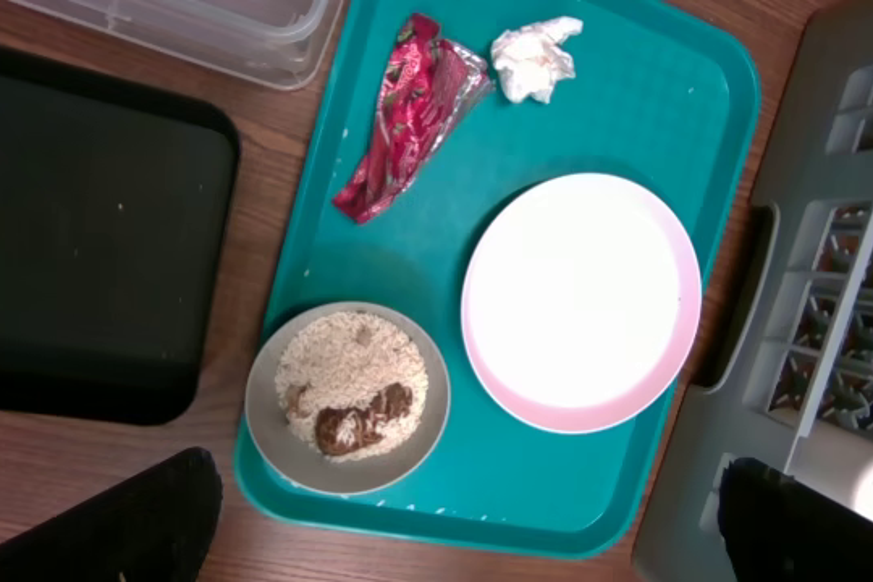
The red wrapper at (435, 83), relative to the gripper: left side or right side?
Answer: left
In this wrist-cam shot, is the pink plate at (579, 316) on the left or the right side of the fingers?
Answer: right
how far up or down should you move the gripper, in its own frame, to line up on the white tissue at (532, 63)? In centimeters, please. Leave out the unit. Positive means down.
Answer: -5.6
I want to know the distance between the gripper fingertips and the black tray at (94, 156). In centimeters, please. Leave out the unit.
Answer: 32.5
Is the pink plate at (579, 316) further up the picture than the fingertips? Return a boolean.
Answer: True
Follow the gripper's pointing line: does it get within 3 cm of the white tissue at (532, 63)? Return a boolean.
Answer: False
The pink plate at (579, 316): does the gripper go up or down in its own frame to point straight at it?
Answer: down
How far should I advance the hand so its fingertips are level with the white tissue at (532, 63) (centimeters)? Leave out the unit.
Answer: 29.7
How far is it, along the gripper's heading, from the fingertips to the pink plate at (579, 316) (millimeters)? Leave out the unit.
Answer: 272
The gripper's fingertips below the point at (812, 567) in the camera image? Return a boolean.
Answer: False
